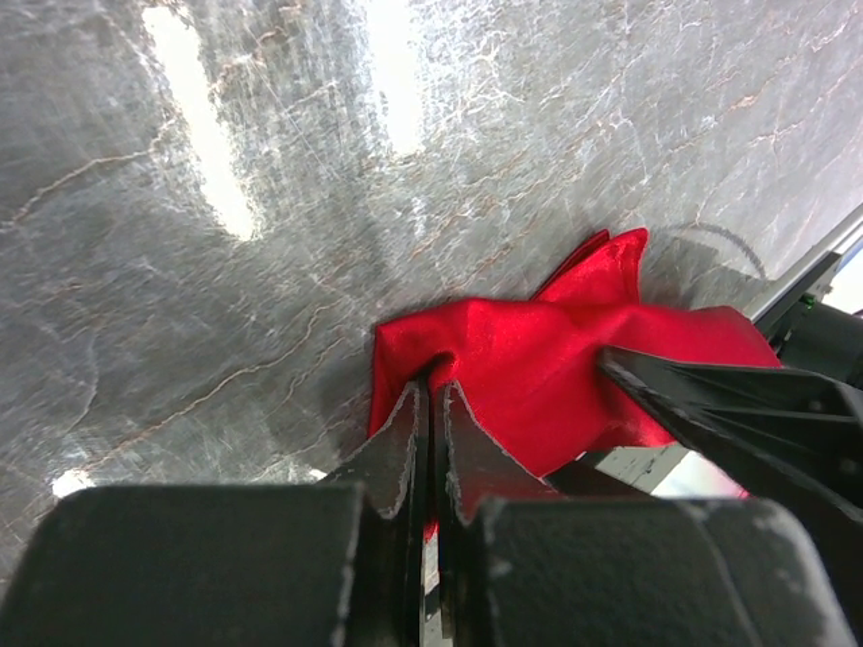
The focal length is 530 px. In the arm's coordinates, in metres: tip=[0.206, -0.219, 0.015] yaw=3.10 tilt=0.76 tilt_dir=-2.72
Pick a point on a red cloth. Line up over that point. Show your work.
Red cloth: pixel (519, 356)
Spot straight below the gripper: (408, 372)
Gap right in the picture ≈ 0.037 m
Gap up in the picture ≈ -0.005 m (measured parallel to the ground, though from here the point appears above the landing spot)
Picture right, in the arm's axes = (cos(yaw), sin(yaw)) = (cos(3.10), sin(3.10)) = (-0.999, 0.042)
Picture up, in the arm's axes = (-sin(yaw), cos(yaw)) = (-0.042, -0.999)
Move = gap right × picture right + gap up × picture up = 0.037 × (-0.999, 0.042) + (-0.005) × (-0.042, -0.999) = (-0.037, 0.007) m
Target = tip + move = (0.206, -0.219) + (-0.037, 0.007) = (0.169, -0.212) m
Distance to move = √((-0.037)² + 0.007²) = 0.038 m
Lined up to begin with (within 0.02 m)? 0.038 ≥ 0.02, so no
